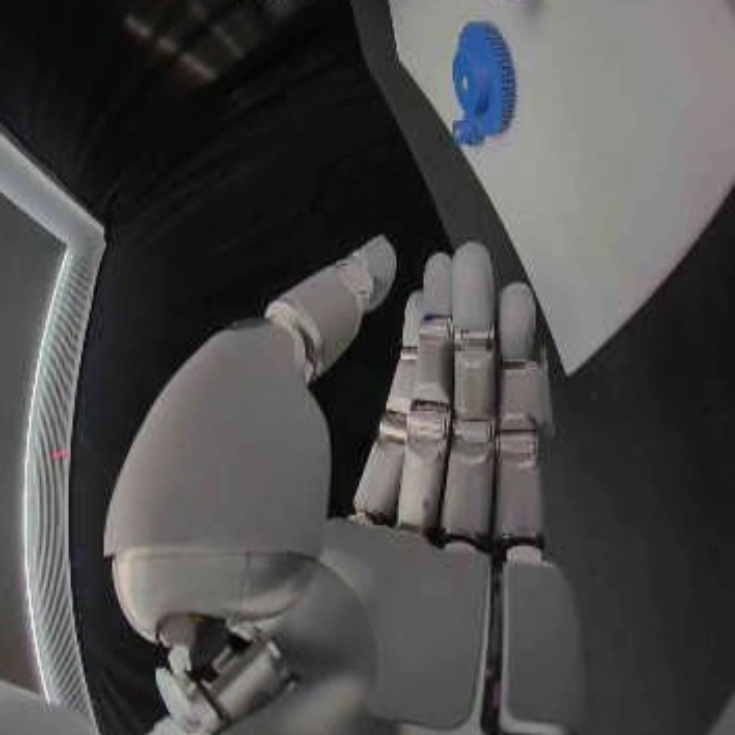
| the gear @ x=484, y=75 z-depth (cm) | 13.0 |
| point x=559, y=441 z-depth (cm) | 21.0 |
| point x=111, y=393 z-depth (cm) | 89.8 |
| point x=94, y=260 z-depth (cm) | 107.6 |
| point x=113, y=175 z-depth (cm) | 100.4 |
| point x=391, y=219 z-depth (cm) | 85.1 |
